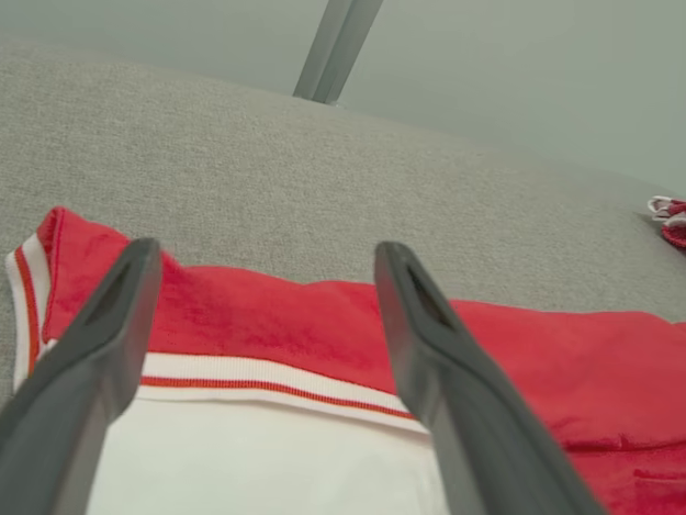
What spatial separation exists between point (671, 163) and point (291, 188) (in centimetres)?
96.6

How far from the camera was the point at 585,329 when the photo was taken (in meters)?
0.322

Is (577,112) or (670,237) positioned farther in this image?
(577,112)

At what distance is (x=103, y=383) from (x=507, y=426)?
5.4 cm

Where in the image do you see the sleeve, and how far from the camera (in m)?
(256, 512), 0.176 m

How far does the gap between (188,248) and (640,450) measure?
22.9 centimetres

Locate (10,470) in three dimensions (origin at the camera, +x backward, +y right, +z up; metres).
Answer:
(-0.057, -0.038, -0.025)

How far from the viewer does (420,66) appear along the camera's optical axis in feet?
2.581

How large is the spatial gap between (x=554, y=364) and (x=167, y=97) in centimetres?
28.6

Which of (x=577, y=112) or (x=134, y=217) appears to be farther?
(x=577, y=112)

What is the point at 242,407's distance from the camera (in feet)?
0.647

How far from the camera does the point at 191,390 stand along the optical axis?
0.625 feet

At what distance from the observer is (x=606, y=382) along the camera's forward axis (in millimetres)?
301

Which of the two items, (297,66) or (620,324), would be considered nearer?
(620,324)

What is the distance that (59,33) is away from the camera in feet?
1.967

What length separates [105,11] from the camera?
602 millimetres

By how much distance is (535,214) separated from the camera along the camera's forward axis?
429mm

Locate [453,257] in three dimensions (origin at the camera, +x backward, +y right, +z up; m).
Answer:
(-0.333, 0.064, 0.001)
